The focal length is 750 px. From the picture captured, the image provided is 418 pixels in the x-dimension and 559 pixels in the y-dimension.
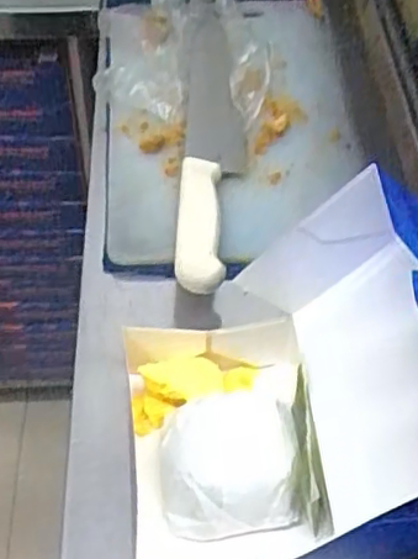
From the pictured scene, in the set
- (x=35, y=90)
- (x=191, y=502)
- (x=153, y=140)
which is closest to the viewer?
(x=191, y=502)

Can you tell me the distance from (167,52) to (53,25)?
18.4cm

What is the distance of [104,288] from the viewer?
567 millimetres

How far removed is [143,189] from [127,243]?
61 mm

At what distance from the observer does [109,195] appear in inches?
24.94

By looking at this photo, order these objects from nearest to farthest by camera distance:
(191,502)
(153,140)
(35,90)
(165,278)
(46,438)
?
1. (191,502)
2. (165,278)
3. (153,140)
4. (35,90)
5. (46,438)

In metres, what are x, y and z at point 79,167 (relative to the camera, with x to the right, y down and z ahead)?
(-0.175, -0.148, 1.018)

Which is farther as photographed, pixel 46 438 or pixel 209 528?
pixel 46 438

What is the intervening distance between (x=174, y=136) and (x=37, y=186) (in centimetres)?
45.3

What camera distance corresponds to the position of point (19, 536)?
54.85 inches

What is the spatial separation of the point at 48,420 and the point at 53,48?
0.771 meters

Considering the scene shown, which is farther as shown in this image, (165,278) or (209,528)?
(165,278)

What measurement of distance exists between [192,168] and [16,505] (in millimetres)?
1030

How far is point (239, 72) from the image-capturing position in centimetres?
66.9

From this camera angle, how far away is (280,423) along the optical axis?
0.432 meters

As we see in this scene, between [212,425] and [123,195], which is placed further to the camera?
[123,195]

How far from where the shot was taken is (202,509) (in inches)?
16.04

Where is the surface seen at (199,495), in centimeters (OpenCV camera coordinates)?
(-0.6, 12.1, 40.8)

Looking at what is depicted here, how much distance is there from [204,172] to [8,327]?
738 millimetres

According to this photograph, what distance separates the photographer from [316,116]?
671 millimetres

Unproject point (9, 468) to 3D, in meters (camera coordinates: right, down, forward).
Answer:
(-0.393, 0.370, 1.422)

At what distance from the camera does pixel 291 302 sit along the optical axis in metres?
0.469

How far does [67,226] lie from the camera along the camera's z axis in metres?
1.091
